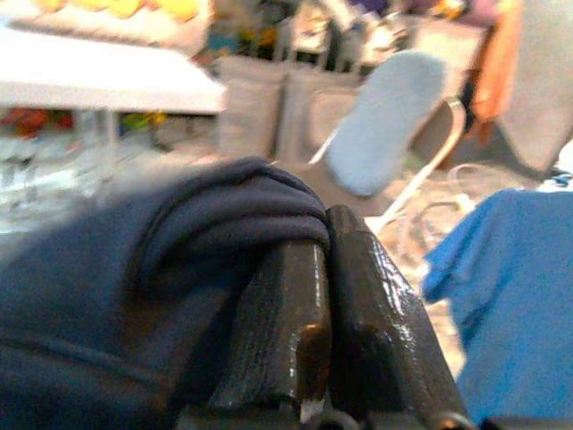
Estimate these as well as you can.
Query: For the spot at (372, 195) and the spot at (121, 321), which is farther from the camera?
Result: the spot at (372, 195)
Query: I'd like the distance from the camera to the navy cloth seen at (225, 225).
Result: about 76 mm
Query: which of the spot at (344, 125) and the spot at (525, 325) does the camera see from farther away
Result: the spot at (344, 125)
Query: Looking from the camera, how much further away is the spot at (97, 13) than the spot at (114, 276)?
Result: about 796 mm
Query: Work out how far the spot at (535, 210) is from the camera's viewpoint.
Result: about 460 mm
